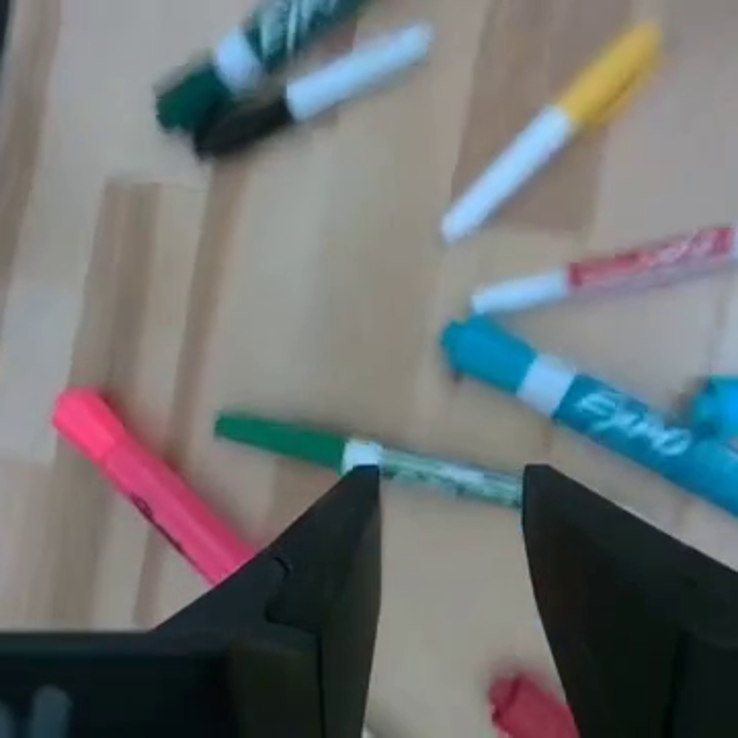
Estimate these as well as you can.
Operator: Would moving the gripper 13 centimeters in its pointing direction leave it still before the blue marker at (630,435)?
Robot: nope
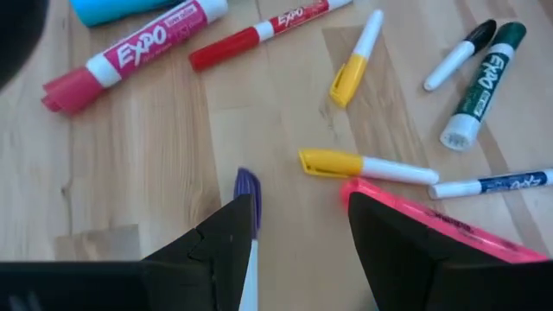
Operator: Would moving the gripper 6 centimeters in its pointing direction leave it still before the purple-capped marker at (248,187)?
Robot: nope
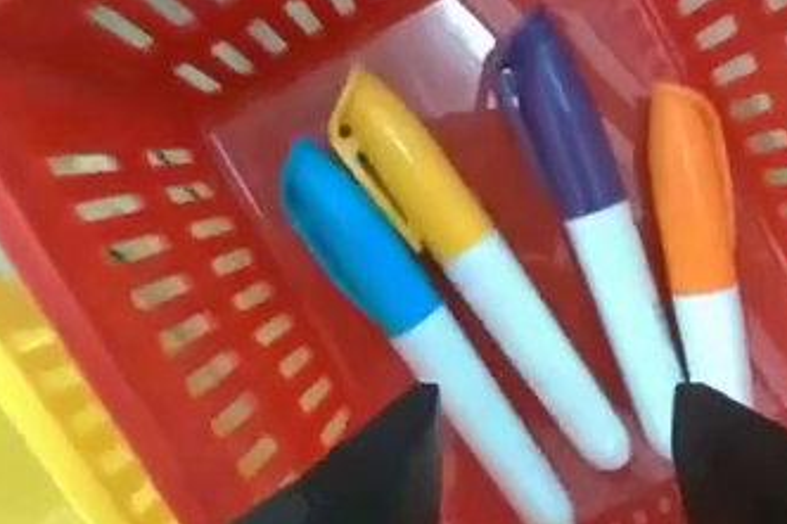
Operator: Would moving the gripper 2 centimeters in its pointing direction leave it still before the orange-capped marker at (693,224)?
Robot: yep
